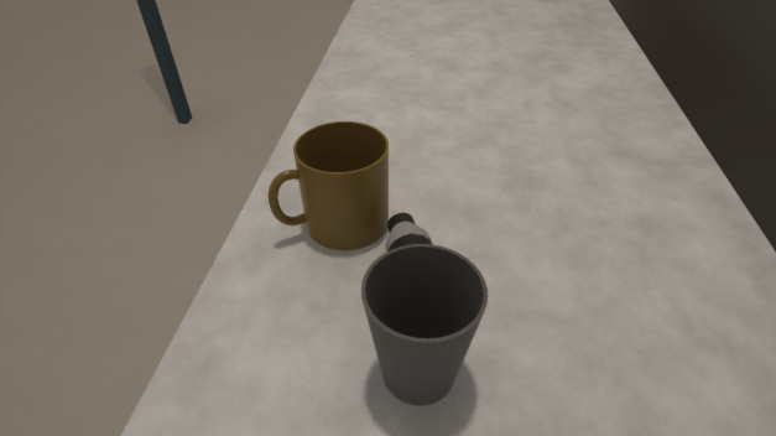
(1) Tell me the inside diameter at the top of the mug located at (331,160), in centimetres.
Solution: 9.3
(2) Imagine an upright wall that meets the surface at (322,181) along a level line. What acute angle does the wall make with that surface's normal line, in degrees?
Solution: 90
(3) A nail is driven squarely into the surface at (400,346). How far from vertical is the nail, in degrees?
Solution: 83
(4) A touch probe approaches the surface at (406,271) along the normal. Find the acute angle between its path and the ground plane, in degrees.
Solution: 7
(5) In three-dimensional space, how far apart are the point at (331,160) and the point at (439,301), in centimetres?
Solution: 23.5
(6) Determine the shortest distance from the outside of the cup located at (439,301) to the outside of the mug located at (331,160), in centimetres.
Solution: 11.6
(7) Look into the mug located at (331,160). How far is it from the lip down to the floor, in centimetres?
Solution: 10.2
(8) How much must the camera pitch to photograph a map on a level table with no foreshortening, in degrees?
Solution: 48
